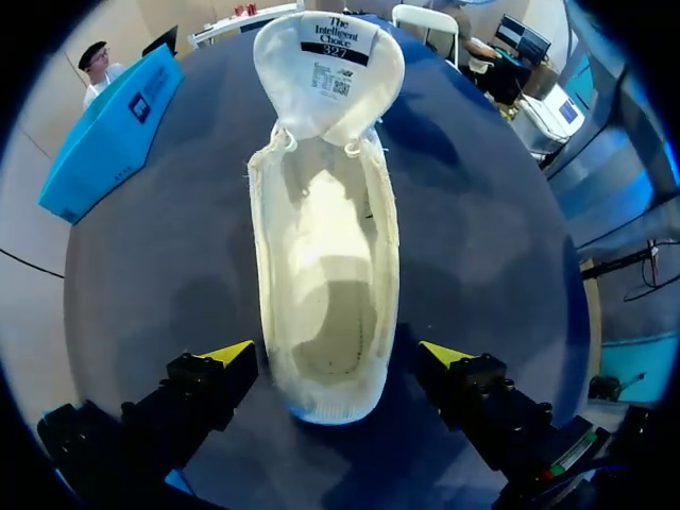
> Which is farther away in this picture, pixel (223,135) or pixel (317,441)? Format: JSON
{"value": "pixel (223,135)"}
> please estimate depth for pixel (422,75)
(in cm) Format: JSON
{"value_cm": 29.0}
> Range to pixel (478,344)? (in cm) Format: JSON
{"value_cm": 17.9}
